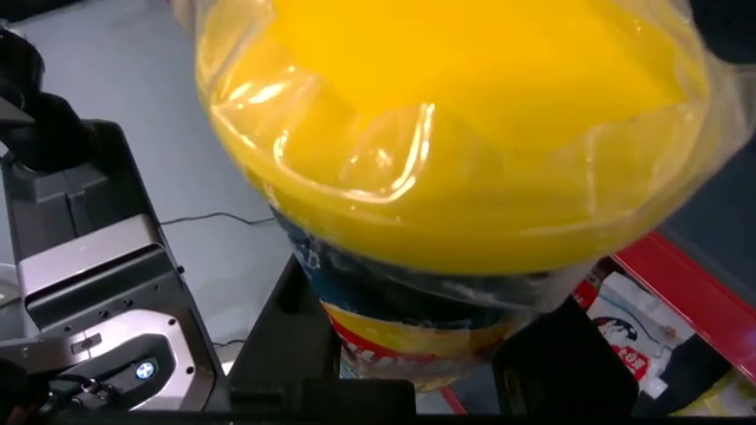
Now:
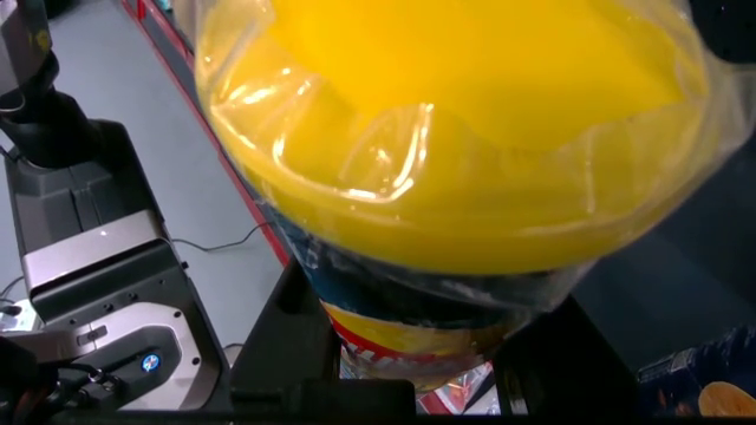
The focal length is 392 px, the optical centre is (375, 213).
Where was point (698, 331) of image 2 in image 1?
out of view
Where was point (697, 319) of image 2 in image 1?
out of view
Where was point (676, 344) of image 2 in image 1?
out of view
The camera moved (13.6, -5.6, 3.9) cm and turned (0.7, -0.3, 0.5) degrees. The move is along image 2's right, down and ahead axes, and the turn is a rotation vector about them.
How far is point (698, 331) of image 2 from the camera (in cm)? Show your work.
Match in image 1: out of view, so can't triangulate
Depth by eye ≈ 25.6 cm
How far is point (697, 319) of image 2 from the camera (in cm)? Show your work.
Match in image 1: out of view, so can't triangulate
Depth by eye ≈ 26.1 cm
